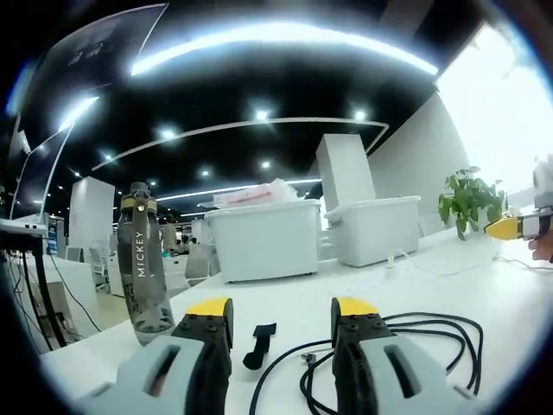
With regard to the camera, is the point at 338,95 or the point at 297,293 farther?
the point at 338,95

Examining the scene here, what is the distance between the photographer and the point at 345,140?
304.1 centimetres

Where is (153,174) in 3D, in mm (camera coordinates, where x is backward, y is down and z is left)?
(-3760, -930, 3330)

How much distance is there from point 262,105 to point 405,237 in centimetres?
272.7

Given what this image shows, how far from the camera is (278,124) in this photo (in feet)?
9.98

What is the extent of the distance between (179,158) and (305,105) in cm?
289.3

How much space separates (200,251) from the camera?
76.80 inches

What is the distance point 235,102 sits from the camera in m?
2.38

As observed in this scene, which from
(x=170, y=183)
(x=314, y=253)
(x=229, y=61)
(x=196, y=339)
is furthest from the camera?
(x=170, y=183)

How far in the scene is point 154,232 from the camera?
20.9 cm

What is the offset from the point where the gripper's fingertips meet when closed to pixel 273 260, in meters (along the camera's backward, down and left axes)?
(-0.518, 0.131, 0.032)

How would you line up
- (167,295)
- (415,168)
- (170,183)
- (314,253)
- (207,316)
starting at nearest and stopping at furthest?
(207,316)
(167,295)
(314,253)
(415,168)
(170,183)

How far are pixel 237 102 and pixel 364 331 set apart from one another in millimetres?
2982

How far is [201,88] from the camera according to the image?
6.439 feet

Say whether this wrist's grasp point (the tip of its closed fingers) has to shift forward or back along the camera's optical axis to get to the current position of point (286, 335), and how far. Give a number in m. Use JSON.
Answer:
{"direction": "forward", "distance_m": 0.106}

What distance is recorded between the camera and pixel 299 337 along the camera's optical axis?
217 mm

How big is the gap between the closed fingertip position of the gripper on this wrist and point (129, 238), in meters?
0.20

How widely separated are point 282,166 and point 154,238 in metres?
4.53

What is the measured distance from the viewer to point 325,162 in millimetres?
3246

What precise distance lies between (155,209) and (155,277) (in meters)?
0.10

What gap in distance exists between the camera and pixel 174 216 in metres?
5.32

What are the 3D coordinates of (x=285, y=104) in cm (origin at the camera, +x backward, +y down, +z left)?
(-253.7, -167.7, -4.1)

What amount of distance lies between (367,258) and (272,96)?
2612 millimetres

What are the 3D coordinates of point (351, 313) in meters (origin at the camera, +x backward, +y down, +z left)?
(-0.080, 0.054, -0.036)

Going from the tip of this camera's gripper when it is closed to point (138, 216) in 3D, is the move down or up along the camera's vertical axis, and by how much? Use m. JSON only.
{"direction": "up", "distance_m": 0.043}

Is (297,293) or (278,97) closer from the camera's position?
(297,293)

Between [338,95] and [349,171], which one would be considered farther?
[349,171]
